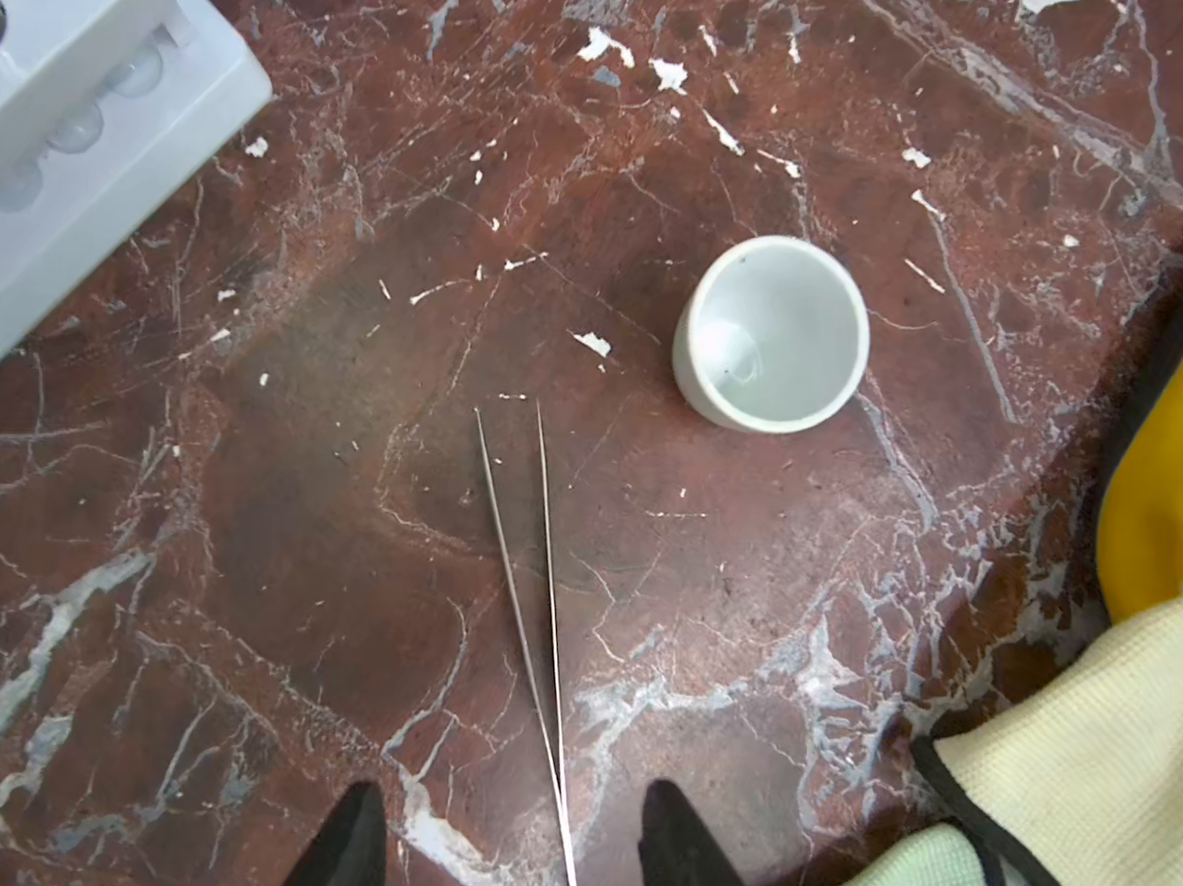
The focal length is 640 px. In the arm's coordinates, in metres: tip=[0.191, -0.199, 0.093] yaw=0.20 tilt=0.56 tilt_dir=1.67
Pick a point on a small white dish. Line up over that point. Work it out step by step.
Small white dish: at (773, 334)
Where the gripper would land: (488, 677)
Gap right in the picture: about 0.078 m
Gap up in the picture: about 0.089 m
Picture right, in the arm's axes = (cos(yaw), sin(yaw)) = (cos(0.20), sin(0.20)) = (0.980, 0.199)
Picture up, in the arm's axes = (-sin(yaw), cos(yaw)) = (-0.199, 0.980)
Move = gap right * picture right + gap up * picture up = 0.078 * (0.980, 0.199) + 0.089 * (-0.199, 0.980) = (0.059, 0.103) m
New position = tip + move = (0.191, -0.199) + (0.059, 0.103) = (0.250, -0.096) m
Length of the move = sqrt(0.059^2 + 0.103^2) = 0.119 m
Lined up before moving (within 0.02 m)? 0.119 >= 0.02, so no
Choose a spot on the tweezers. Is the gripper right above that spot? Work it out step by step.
Tweezers: at (551, 745)
Where the gripper would land: (488, 677)
Gap right in the picture: about 0.019 m
Gap up in the picture: about -0.018 m
Picture right, in the arm's axes = (cos(yaw), sin(yaw)) = (cos(0.20), sin(0.20)) = (0.980, 0.199)
Picture up, in the arm's axes = (-sin(yaw), cos(yaw)) = (-0.199, 0.980)
Move = gap right * picture right + gap up * picture up = 0.019 * (0.980, 0.199) + (-0.018) * (-0.199, 0.980) = (0.022, -0.014) m
New position = tip + move = (0.191, -0.199) + (0.022, -0.014) = (0.213, -0.213) m
Length of the move = sqrt(0.022^2 + (-0.014)^2) = 0.026 m
Lined up (within 0.02 m)? 0.026 >= 0.02, so no
